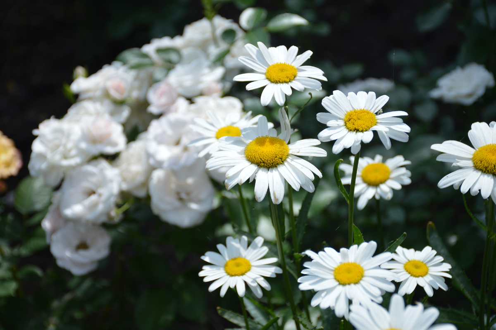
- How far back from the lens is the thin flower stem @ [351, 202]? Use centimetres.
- about 31.4 cm
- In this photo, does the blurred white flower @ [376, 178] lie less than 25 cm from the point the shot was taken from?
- nope
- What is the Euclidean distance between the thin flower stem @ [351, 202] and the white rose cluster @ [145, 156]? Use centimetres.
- about 21.5 cm
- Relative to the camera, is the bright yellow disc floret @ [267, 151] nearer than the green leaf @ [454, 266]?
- yep
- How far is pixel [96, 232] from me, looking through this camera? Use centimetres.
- about 48.5 cm
